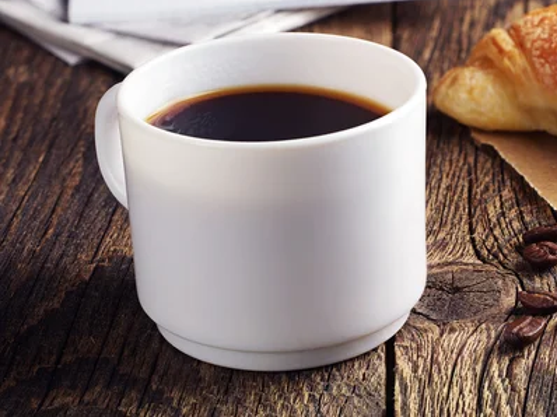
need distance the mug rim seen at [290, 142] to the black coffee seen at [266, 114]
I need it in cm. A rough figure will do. approximately 4 cm
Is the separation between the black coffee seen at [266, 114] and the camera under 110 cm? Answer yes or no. yes
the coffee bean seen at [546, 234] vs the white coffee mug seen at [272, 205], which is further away the coffee bean
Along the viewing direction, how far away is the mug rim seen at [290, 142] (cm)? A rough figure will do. approximately 43 cm
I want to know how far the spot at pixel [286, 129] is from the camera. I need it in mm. approximately 460 mm
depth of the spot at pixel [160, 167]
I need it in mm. approximately 434 mm
